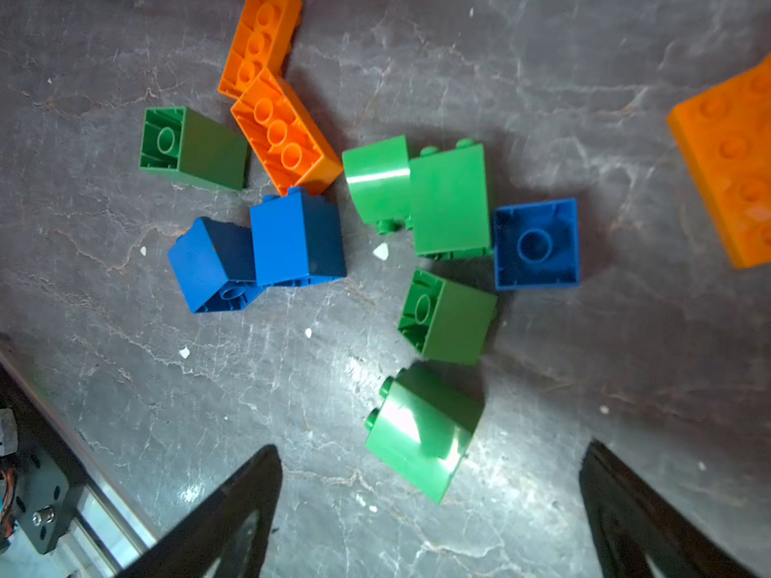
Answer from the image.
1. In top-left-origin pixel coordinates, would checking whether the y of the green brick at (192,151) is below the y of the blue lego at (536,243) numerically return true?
Yes
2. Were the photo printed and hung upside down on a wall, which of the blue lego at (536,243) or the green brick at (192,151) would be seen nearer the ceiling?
The blue lego
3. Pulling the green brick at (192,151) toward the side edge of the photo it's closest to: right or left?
Left
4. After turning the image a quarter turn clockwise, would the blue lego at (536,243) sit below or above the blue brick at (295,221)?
Below
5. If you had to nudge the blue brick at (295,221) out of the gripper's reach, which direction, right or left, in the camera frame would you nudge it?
Left
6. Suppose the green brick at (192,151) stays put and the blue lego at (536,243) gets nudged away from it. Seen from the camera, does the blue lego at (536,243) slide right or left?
Right
